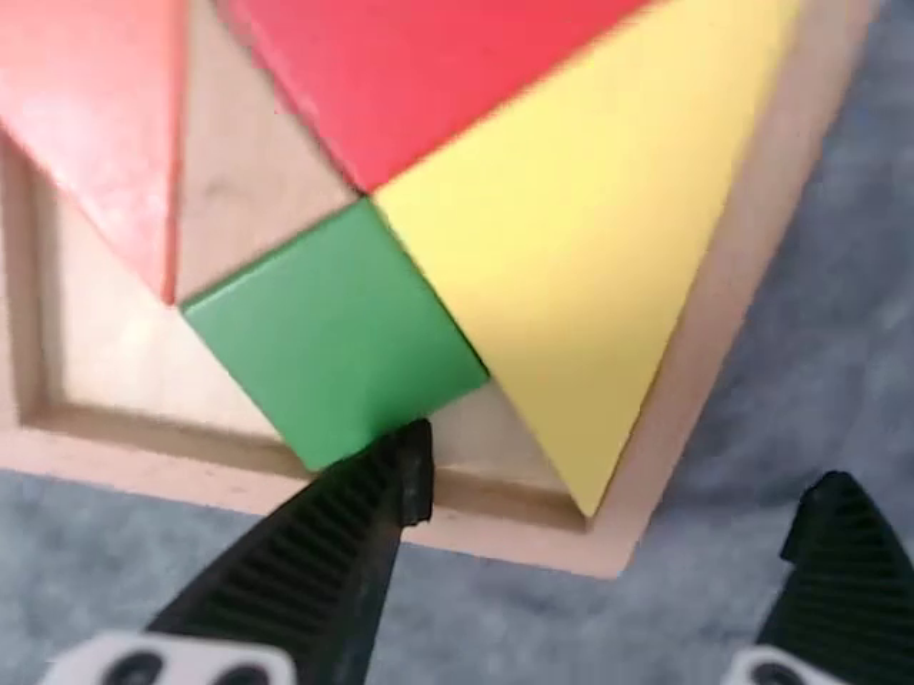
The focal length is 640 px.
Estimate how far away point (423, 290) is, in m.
0.102
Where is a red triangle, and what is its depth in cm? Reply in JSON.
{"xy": [90, 67], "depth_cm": 8.9}
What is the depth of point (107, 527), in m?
0.130
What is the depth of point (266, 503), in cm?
11.6
